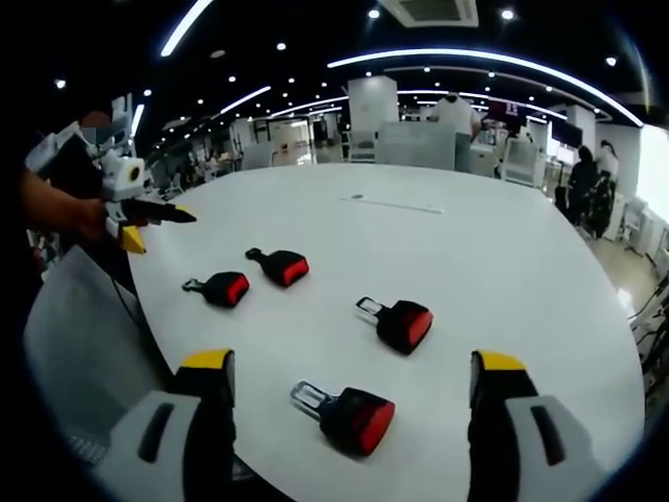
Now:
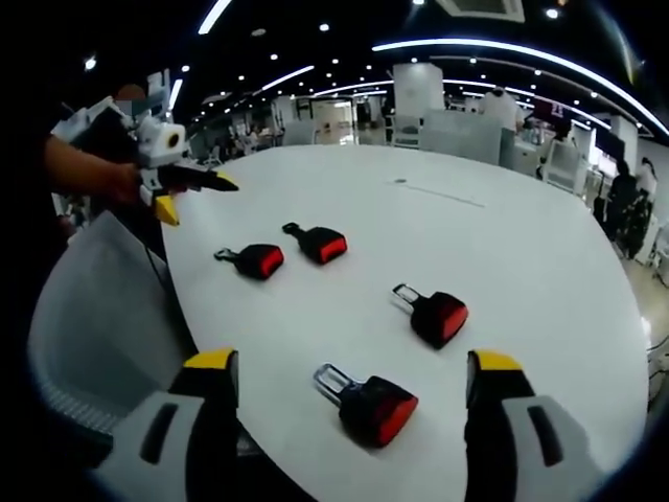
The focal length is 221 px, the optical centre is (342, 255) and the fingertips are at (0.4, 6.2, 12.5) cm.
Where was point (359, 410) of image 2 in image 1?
[338, 421]
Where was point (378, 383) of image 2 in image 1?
[353, 393]
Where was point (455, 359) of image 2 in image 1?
[424, 362]
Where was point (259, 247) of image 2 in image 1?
[224, 275]
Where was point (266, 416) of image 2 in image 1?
[251, 436]
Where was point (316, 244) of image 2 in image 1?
[279, 267]
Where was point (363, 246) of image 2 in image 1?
[324, 264]
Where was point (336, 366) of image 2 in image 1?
[310, 383]
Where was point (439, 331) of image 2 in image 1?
[405, 337]
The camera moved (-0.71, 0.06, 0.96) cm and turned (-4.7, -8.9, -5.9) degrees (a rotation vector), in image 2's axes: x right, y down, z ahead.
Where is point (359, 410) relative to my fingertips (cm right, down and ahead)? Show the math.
Same point in image 1: (338, 421)
Lens distortion: too large to triangulate
Depth ≈ 13.3 cm
Right of the camera ≈ 1.3 cm
Down from the camera ≈ 11.4 cm
Offset = (right, down, depth) - fingertips = (1.3, 11.4, 13.3) - (0.4, 6.2, 12.5) = (0.9, 5.2, 0.8) cm
Between the fingers? no
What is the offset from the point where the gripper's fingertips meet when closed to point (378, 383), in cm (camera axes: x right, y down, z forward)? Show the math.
Same point in image 1: (353, 393)
Lens distortion: too large to triangulate
Depth ≈ 15.1 cm
Right of the camera ≈ 2.9 cm
Down from the camera ≈ 10.1 cm
Offset = (right, down, depth) - fingertips = (2.9, 10.1, 15.1) - (0.4, 6.2, 12.5) = (2.5, 3.9, 2.6) cm
Between the fingers? no
